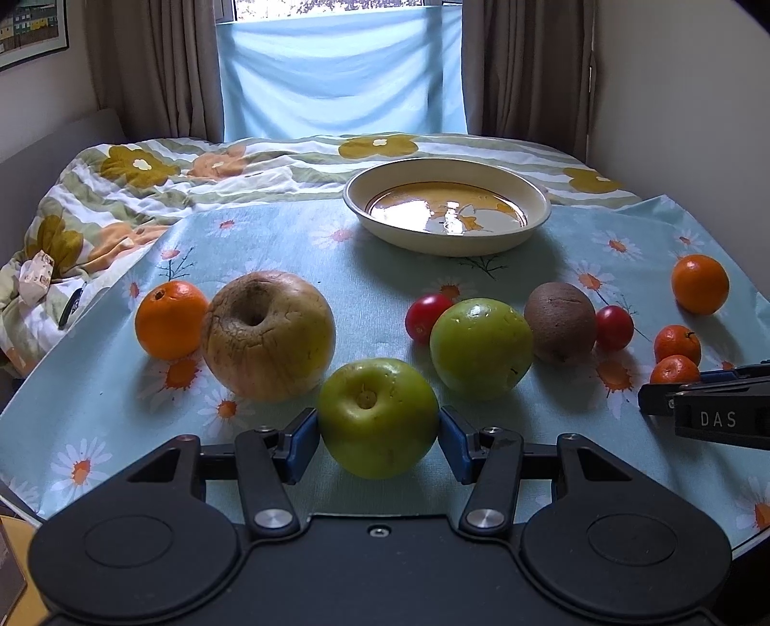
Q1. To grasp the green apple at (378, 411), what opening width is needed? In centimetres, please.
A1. 4.7 centimetres

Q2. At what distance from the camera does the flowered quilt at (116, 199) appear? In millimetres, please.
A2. 855 millimetres

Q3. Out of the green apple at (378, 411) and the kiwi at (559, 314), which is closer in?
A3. The green apple

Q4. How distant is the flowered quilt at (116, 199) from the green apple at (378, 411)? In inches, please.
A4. 47.3 inches

